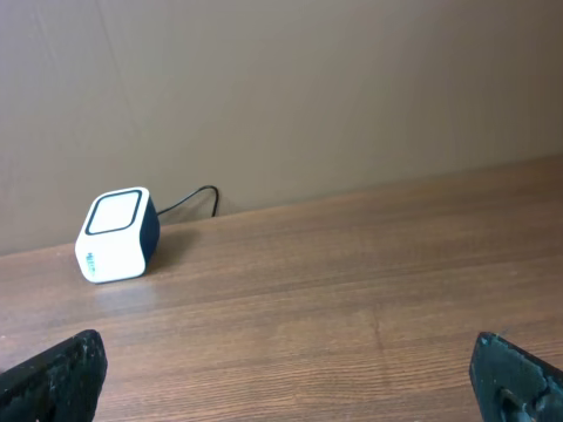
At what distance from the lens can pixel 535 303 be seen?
336mm

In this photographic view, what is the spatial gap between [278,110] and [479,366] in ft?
1.730

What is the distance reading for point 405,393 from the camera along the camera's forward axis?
0.926 feet

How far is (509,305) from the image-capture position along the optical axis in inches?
13.42

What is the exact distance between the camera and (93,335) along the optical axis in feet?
0.298

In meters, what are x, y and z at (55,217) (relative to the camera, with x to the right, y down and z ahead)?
(-0.389, 0.011, 0.659)

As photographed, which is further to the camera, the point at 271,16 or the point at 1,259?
the point at 1,259

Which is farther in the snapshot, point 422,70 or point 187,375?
point 422,70

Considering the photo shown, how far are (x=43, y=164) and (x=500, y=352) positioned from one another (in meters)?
0.696

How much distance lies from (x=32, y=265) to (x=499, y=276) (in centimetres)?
66.1

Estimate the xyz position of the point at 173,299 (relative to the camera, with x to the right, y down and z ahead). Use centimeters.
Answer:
(-12.8, 10.5, 45.3)

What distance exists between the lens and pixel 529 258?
39.3 cm

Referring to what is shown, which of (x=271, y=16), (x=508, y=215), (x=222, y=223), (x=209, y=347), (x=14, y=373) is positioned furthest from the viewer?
(x=222, y=223)

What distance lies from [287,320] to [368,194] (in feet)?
0.988

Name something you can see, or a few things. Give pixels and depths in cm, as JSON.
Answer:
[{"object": "scanner", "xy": [117, 236], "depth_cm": 49.9}]

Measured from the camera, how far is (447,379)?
0.285 m

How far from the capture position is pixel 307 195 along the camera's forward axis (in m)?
0.642

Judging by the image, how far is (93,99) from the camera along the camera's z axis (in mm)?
572
